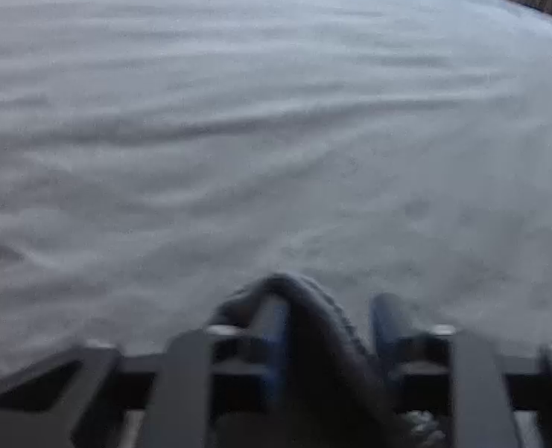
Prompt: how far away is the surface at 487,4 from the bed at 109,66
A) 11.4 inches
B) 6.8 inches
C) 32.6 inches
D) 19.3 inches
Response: C)

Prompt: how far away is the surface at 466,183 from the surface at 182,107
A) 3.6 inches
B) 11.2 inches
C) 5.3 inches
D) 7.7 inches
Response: D)

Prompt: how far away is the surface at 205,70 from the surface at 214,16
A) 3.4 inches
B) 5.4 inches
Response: B)

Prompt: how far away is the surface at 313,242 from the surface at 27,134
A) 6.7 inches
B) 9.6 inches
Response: A)

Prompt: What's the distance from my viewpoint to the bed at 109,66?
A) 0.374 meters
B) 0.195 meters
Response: A)

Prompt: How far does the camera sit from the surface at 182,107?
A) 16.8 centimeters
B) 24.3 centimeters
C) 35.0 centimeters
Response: C)

